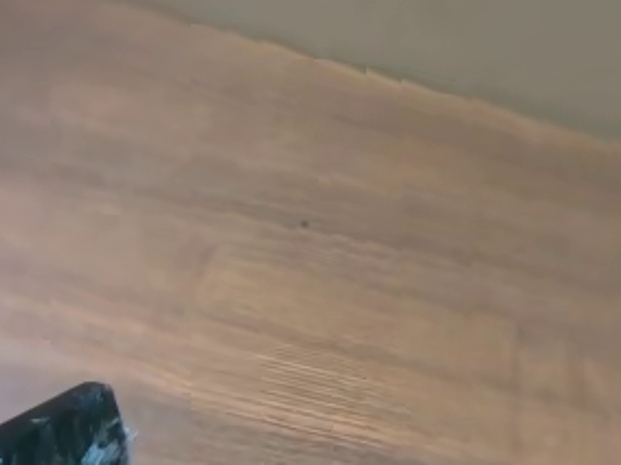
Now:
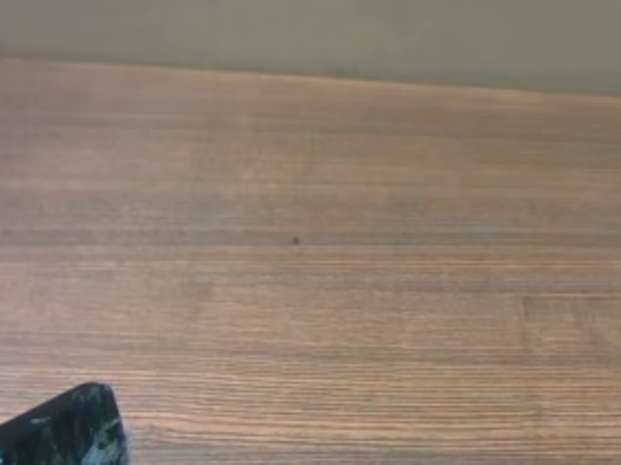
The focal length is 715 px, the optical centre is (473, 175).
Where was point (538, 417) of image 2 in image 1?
[517, 446]
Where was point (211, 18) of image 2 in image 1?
out of view
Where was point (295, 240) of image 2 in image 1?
[302, 223]
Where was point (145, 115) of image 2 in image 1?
[171, 68]
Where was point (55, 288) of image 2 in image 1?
[60, 223]
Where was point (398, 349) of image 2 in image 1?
[389, 352]
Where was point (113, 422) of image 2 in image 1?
on the gripper
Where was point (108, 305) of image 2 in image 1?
[110, 251]
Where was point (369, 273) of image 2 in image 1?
[371, 270]
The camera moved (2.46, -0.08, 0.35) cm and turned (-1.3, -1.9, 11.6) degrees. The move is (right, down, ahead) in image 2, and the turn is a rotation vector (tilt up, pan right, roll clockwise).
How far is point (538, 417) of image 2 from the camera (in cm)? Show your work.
Match in image 1: (517, 446)
Lens distortion: small
Corrected for the turn = (517, 446) rotated by (1.3, 1.9, -11.6) degrees = (592, 412)
Disparity in x = 592 - 538 = 54 px
Pixels from centre = 592 - 473 = 119 px
Depth = (focal length × move right - pixels from centre × move ahead) / disparity = (715 × 2.46 - 119 × 0.35) / 54 = (1758.9 - 41.65) / 54 = 1717.25 / 54 = 31.8 cm
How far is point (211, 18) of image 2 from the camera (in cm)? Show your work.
Match in image 1: out of view, so can't triangulate
Estimated depth ≈ 59.3 cm
